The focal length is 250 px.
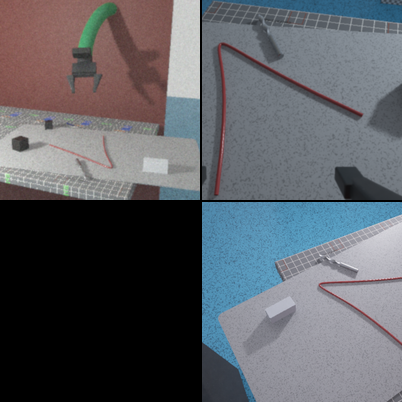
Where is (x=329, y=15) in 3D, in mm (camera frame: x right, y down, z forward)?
(49, -151, 449)

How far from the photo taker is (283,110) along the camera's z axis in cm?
32.9

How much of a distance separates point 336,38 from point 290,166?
0.229m

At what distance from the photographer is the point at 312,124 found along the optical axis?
317 millimetres

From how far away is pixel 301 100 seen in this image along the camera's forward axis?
0.339 meters

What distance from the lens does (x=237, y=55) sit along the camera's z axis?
1.271ft

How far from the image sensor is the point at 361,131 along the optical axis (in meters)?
0.313

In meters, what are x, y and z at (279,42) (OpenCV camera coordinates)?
(-0.038, -0.095, 0.405)

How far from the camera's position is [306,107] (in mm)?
332

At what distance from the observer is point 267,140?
11.93 inches

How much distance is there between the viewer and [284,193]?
267 mm

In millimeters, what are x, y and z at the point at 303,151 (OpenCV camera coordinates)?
(1, 61, 296)

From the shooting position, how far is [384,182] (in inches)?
10.94
